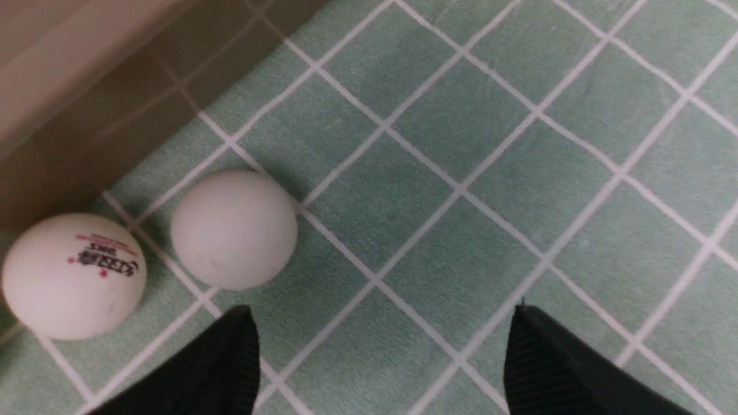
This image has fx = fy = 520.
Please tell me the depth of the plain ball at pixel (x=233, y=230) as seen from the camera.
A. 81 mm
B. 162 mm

B.

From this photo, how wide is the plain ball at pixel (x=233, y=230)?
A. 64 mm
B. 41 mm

B.

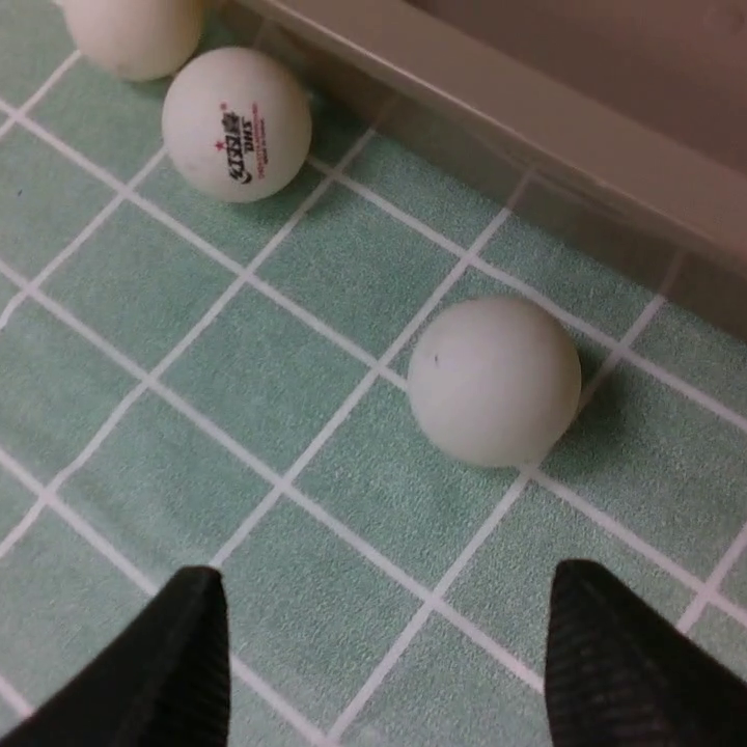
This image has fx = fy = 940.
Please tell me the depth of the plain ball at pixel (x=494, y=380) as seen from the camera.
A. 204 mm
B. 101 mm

A.

